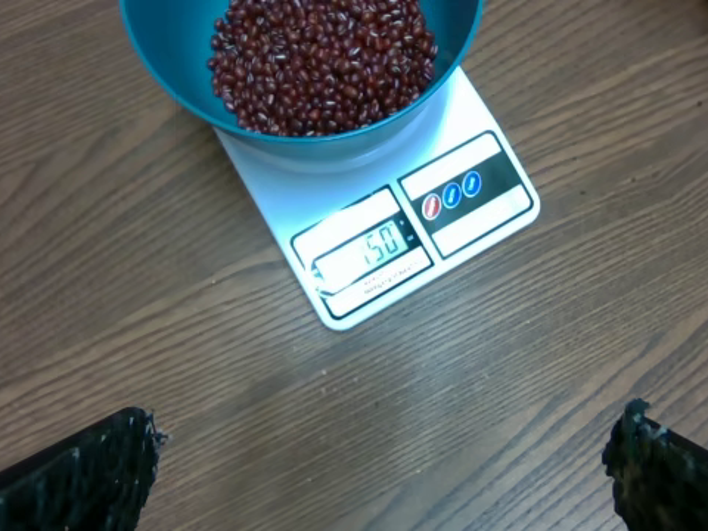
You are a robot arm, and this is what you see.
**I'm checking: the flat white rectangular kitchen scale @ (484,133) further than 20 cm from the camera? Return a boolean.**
true

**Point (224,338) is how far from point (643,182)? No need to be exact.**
29 cm

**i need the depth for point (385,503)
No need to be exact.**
28 cm

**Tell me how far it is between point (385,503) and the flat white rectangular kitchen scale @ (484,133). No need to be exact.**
23 cm

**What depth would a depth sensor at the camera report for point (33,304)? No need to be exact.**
31 cm

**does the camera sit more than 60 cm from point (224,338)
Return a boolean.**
false

